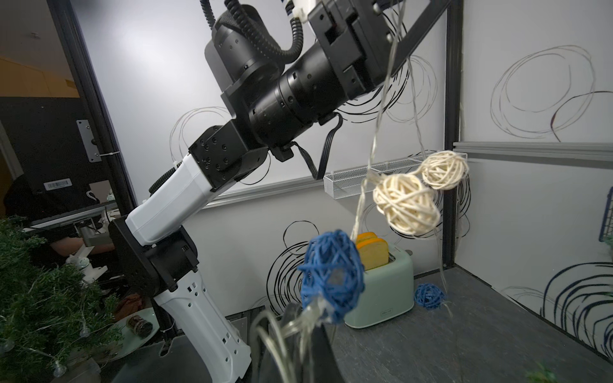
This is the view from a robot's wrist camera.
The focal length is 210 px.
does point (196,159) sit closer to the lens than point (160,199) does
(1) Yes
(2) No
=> 1
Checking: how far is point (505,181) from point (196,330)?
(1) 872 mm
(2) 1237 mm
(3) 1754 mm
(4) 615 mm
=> 1
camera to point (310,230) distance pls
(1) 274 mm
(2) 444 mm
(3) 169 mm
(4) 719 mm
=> 4
